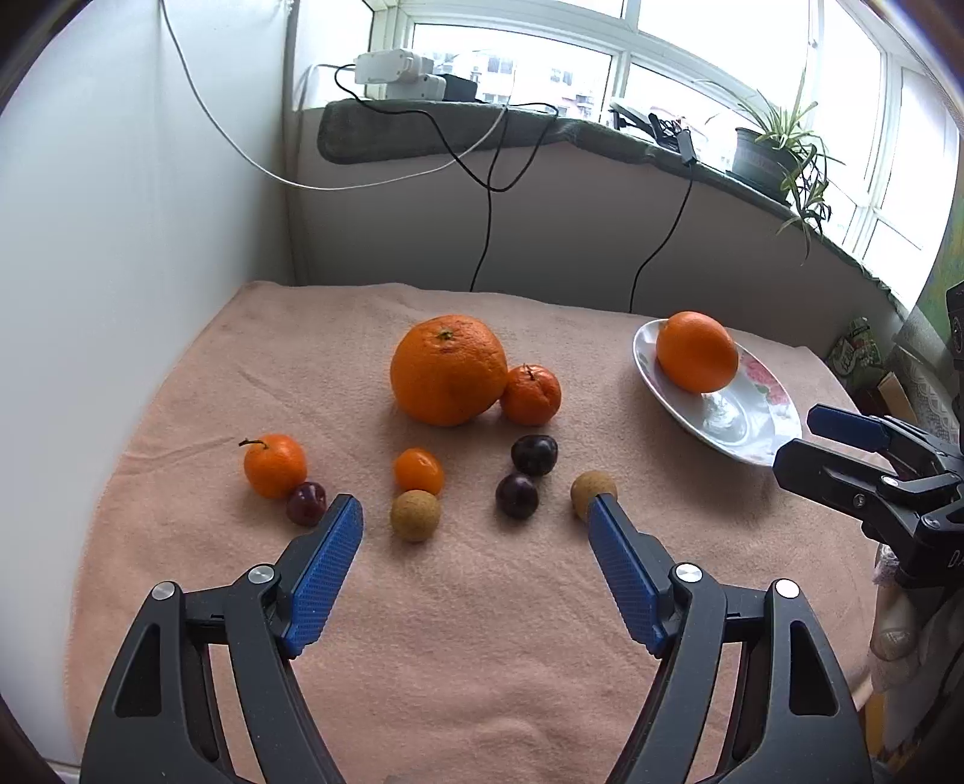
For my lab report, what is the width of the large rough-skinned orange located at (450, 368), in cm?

7.1 cm

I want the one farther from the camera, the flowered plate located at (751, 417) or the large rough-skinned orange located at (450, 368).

the flowered plate

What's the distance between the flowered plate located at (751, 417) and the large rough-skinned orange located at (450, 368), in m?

0.277 m

